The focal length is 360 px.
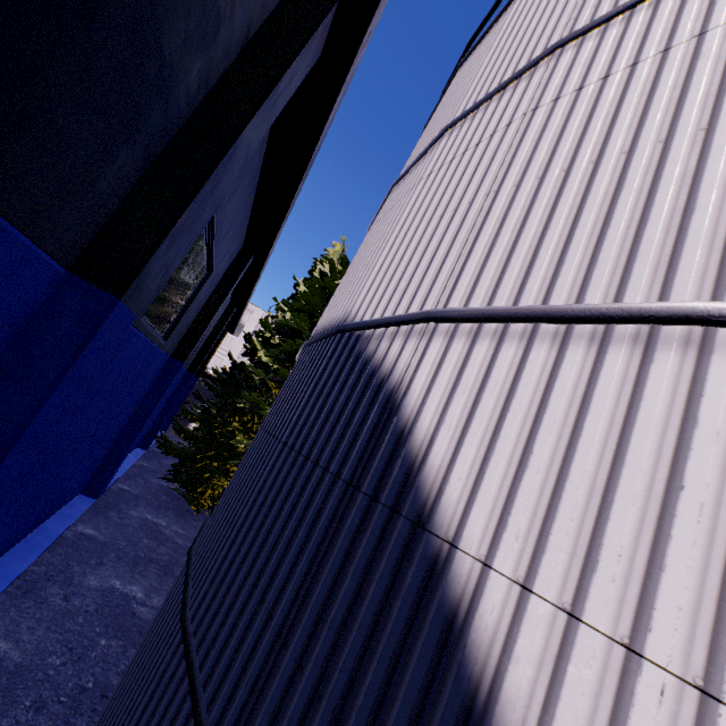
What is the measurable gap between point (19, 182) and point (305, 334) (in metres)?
14.7

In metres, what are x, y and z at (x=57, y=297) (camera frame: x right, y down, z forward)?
(-2.93, -0.63, 3.48)

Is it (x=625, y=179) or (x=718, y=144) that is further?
(x=625, y=179)

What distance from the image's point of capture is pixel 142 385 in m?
10.9

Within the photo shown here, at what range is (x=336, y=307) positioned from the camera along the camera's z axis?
16.0 feet

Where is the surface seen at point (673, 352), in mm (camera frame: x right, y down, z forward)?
(1348, -47, 1577)

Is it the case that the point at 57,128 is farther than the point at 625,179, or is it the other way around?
the point at 57,128

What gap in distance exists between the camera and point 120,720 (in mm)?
3352

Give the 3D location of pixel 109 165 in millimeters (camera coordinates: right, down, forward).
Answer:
(-2232, -1742, 3195)

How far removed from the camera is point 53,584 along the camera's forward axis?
7.18 meters

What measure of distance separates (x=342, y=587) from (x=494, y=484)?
107cm

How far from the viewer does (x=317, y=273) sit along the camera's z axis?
18781 mm

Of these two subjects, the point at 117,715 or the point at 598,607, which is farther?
the point at 117,715

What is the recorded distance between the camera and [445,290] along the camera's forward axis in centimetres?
279

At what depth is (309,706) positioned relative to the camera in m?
1.86

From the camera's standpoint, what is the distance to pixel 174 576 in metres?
9.57

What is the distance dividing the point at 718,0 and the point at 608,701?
4.07 meters

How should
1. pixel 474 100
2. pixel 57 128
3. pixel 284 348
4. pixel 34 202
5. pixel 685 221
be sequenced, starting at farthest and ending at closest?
1. pixel 284 348
2. pixel 474 100
3. pixel 34 202
4. pixel 57 128
5. pixel 685 221

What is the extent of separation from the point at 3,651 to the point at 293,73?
9289 millimetres

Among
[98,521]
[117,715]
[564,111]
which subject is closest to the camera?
[564,111]

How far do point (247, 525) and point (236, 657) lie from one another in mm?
1010

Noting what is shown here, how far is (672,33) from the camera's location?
2564mm

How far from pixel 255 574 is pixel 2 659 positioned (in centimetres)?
571
